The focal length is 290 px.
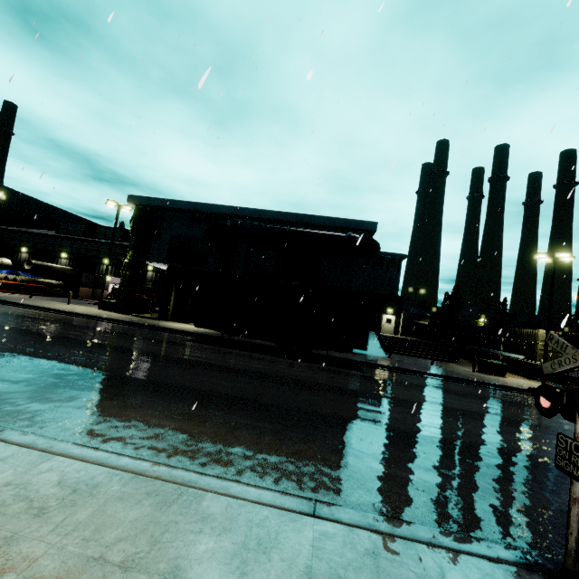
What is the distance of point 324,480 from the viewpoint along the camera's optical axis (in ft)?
16.7

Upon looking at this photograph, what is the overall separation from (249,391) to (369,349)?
17.9 metres

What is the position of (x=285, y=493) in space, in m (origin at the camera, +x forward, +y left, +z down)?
(4.11, 0.06, 2.89)

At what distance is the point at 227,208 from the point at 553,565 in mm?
25142

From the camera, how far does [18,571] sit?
2521 millimetres

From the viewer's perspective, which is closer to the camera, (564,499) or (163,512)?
(163,512)

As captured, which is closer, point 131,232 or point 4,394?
point 4,394

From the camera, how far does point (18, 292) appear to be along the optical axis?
3017 centimetres

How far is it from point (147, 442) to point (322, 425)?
13.8 ft

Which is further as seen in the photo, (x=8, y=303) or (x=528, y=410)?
(x=8, y=303)

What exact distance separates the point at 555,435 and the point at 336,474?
9.52 m

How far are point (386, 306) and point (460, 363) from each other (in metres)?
10.4

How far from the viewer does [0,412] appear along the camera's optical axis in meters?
5.75

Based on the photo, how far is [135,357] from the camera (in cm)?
1178

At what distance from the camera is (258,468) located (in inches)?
203

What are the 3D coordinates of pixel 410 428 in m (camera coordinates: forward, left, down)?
(8.43, -3.52, 4.04)

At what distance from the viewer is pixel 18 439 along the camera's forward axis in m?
4.43

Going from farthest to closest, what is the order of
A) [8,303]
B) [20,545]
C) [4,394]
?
1. [8,303]
2. [4,394]
3. [20,545]

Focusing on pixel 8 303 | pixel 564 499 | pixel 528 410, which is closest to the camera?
pixel 564 499

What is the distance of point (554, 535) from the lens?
456cm

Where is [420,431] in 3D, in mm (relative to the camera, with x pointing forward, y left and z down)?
(8328, -3761, 4073)

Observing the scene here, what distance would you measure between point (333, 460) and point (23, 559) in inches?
187

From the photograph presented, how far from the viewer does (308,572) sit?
294cm
